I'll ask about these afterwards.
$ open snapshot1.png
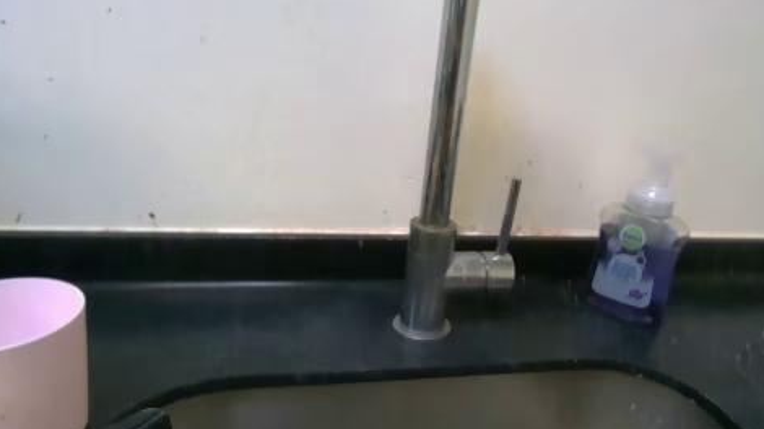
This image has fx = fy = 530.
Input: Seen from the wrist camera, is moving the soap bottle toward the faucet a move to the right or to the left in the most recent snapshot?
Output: left
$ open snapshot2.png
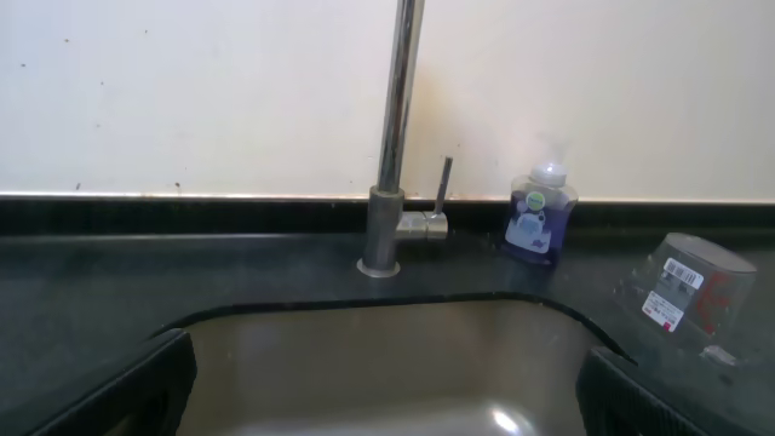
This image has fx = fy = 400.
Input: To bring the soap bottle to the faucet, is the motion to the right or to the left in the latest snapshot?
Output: left
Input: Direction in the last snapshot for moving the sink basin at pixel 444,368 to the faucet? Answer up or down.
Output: up
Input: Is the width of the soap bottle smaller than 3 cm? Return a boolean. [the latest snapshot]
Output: false
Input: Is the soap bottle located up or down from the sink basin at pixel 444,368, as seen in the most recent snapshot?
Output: up
